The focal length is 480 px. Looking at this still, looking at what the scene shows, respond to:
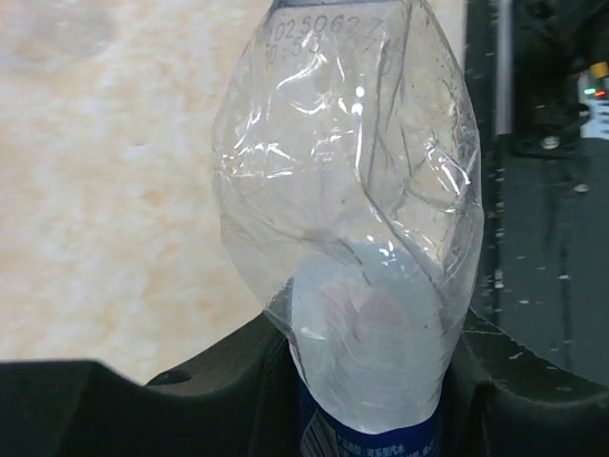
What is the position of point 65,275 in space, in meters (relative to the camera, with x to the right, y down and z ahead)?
(-0.202, 0.040, 0.441)

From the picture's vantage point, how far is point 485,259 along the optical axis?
0.415 metres

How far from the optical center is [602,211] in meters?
0.409

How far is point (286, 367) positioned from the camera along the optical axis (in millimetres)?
95

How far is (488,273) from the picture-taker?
0.410 meters

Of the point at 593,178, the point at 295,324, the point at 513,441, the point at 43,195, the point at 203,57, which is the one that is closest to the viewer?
the point at 513,441

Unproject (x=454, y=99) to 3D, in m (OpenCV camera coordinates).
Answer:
(0.026, -0.023, 0.082)

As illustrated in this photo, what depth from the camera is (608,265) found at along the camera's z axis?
39.3 cm

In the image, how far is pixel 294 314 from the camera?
0.083 meters

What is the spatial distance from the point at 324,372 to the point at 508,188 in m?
0.400

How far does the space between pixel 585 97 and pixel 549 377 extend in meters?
0.480

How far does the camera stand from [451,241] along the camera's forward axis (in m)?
0.078

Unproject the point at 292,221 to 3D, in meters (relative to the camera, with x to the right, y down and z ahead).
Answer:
(-0.002, -0.001, 0.081)

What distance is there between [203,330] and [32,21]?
38.2cm

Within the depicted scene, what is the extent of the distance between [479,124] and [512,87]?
0.161 feet

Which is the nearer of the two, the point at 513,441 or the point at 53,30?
the point at 513,441

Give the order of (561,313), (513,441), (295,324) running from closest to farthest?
(513,441)
(295,324)
(561,313)

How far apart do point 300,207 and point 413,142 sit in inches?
0.85

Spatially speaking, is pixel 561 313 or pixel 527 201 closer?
pixel 561 313

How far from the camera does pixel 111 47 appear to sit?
1.709ft

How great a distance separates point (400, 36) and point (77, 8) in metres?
0.564

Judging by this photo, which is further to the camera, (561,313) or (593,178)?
(593,178)

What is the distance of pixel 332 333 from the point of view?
0.259 feet
